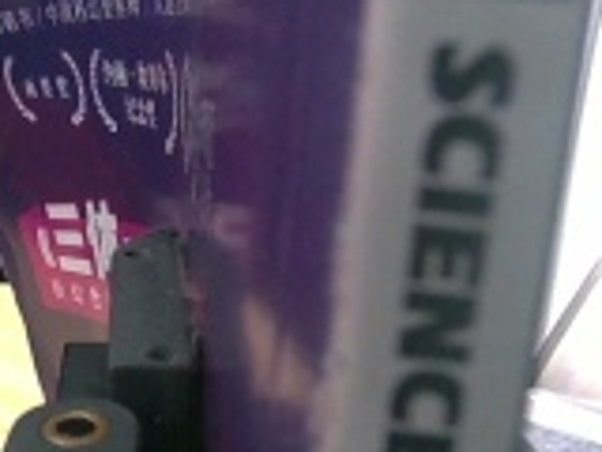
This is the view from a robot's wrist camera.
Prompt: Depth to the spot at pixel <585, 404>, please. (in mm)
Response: 1770 mm

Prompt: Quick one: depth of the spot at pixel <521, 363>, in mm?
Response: 43 mm

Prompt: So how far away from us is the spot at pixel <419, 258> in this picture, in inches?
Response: 1.6 in

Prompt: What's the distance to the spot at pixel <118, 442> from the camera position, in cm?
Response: 6.8 cm

